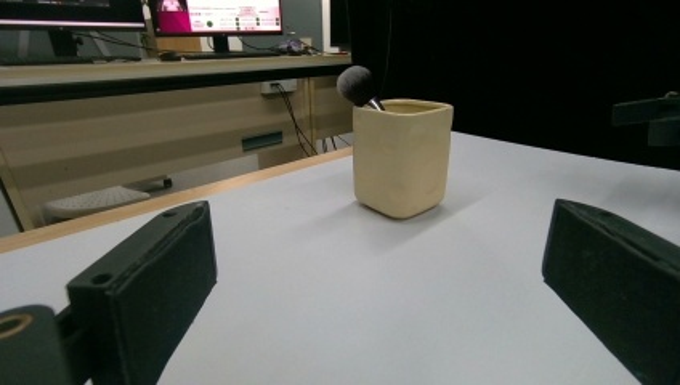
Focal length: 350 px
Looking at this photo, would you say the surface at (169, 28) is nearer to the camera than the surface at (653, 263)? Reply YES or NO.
NO

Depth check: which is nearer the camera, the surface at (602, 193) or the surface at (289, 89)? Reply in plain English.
It looks like the surface at (602, 193) is nearer.

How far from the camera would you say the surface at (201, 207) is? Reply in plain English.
The surface at (201, 207) sits about 86 mm away.

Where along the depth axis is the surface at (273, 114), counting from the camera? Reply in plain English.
Depth: 1590 mm.

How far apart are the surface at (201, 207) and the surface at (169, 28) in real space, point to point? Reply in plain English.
Around 1789 mm.

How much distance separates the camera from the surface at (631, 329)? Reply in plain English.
Looks like 66 mm.

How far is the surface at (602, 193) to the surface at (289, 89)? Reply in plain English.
Best guess: 1370 mm.

